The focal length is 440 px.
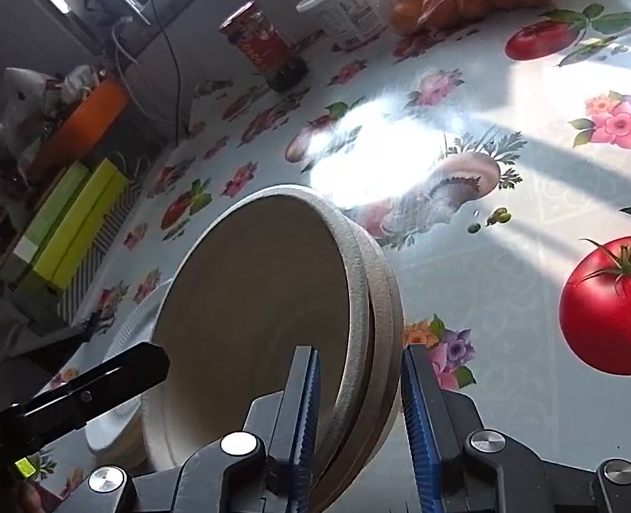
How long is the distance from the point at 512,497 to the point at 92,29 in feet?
3.406

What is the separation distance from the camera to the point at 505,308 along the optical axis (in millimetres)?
194

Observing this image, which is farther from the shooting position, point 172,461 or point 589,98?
point 589,98

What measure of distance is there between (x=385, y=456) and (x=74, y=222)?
717 millimetres

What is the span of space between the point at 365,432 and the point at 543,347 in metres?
0.103

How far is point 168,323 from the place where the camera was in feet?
0.658

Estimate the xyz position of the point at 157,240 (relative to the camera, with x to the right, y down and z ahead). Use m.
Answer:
(-0.215, -0.020, 0.569)

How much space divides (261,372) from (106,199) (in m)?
0.707

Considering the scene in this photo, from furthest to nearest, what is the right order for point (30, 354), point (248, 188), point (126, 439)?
point (30, 354) > point (248, 188) > point (126, 439)

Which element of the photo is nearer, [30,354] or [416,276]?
[416,276]

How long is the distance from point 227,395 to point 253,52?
1.678 ft

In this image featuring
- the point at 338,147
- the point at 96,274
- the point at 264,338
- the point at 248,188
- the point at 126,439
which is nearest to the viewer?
the point at 264,338

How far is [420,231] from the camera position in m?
0.263

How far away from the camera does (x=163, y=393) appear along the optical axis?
7.33 inches

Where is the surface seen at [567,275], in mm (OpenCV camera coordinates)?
(116, 9, 180)

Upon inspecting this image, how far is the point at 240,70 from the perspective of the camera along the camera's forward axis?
794mm

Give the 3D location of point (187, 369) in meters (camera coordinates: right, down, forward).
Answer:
(-0.060, 0.053, 0.195)

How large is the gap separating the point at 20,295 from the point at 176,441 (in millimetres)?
769

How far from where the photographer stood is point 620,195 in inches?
7.07

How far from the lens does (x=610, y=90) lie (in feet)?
0.720

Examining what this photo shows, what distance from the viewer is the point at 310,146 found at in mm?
431

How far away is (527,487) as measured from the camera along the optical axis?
6.1 centimetres

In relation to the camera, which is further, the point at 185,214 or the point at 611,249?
the point at 185,214
